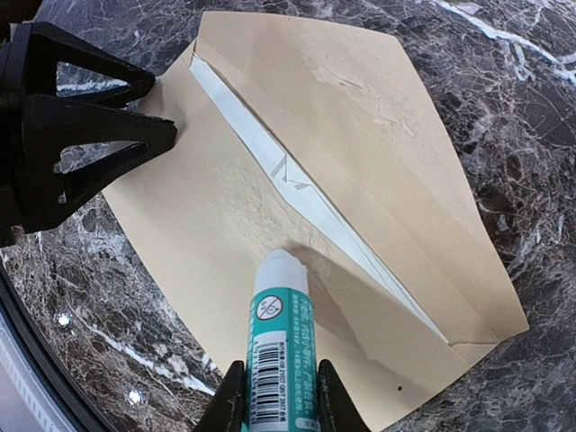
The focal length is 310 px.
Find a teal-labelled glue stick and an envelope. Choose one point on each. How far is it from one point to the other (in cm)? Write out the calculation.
Teal-labelled glue stick: at (283, 404), depth: about 6.8 cm
Envelope: at (312, 152), depth: about 13.0 cm
Difference across the image: about 7.6 cm
Depth difference = 13.0 - 6.8 = 6.2 cm
Distance = sqrt(difference across the image^2 + depth difference^2) = sqrt(7.6^2 + 6.2^2) = 9.8 cm
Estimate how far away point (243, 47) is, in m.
0.15
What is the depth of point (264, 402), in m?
0.07
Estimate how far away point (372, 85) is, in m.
0.12
